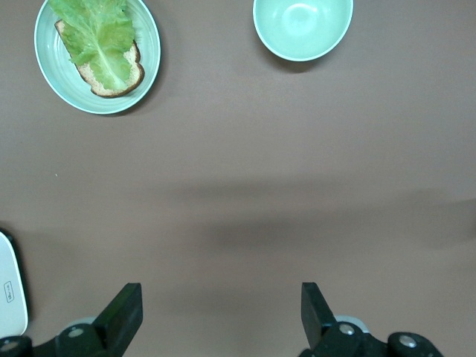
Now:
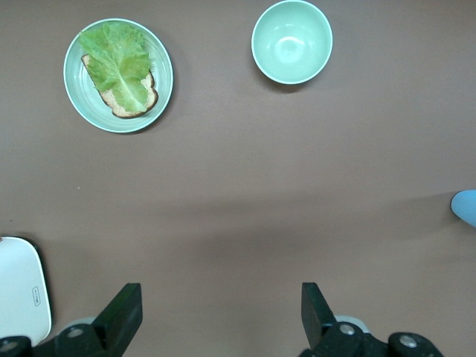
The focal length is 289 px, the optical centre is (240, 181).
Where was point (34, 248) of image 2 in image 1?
[8, 238]
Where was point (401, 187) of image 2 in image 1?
[424, 188]
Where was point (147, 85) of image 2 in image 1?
[131, 59]
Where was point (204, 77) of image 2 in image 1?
[197, 51]
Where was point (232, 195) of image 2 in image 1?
[227, 190]
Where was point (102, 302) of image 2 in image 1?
[82, 300]
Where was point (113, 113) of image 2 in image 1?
[92, 91]
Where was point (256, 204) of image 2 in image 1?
[253, 202]
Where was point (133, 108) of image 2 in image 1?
[112, 85]
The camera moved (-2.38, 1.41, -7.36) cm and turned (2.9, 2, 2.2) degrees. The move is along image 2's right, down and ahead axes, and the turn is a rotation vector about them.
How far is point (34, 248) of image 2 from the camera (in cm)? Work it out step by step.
In image 1: (8, 238)
Lens distortion: small
Without the rotation = (8, 238) rotated by (-2.9, -2, -2.2) degrees = (-9, 265)
Parallax in x = -9 − 34 = -43 px
Pixels from centre = -9 − 240 = -249 px
Depth = (focal length × move right − pixels from centre × move ahead) ÷ parallax = (289 × (-2.38) − (-249) × (-7.36)) ÷ (-43) = (-687.82 − 1832.64) ÷ (-43) = -2520.46 ÷ (-43) = 58.6 cm
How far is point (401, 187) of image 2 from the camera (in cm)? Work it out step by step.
In image 1: (424, 188)
Lens distortion: small
Without the rotation = (424, 188) rotated by (-2.9, -2, -2.2) degrees = (411, 196)
Parallax in x = 411 − 401 = 10 px
Pixels from centre = 411 − 240 = 171 px
Depth = (focal length × move right − pixels from centre × move ahead) ÷ parallax = (289 × (-2.38) − 171 × (-7.36)) ÷ 10 = (-687.82 − (-1258.56)) ÷ 10 = 570.74 ÷ 10 = 57.1 cm
